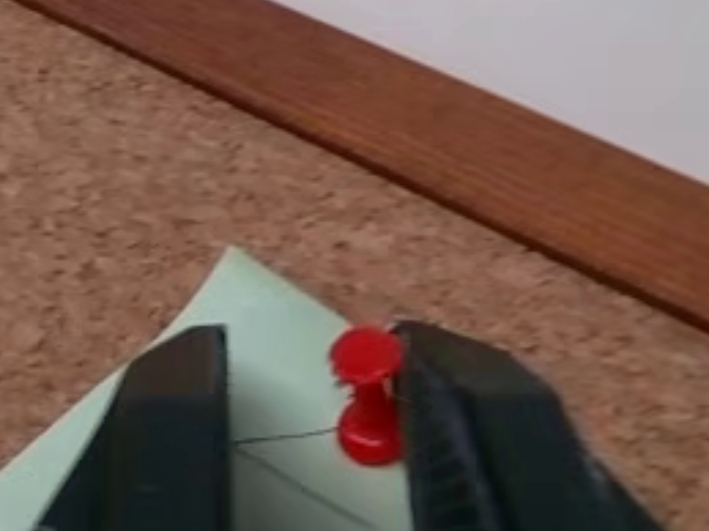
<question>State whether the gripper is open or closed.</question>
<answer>Open</answer>
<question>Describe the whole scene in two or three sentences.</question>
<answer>A pale green piece of paper lies against a cork surface bordered by a brown wooden frame, with a plain light area beyond it. A red pushpin stands at the paper, between two dark gripper fingers that reach in from the bottom of the view.</answer>
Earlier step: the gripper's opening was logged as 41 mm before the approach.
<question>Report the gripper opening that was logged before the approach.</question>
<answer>41 mm</answer>
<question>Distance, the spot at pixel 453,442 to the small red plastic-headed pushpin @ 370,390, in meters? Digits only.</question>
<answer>0.017</answer>
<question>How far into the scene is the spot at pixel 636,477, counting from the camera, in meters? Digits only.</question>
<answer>0.105</answer>
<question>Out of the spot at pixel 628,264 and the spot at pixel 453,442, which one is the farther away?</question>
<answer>spot at pixel 628,264</answer>
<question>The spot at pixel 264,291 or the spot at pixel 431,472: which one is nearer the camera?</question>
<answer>spot at pixel 431,472</answer>
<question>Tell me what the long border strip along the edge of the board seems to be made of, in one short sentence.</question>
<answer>It seems to be made of wood.</answer>
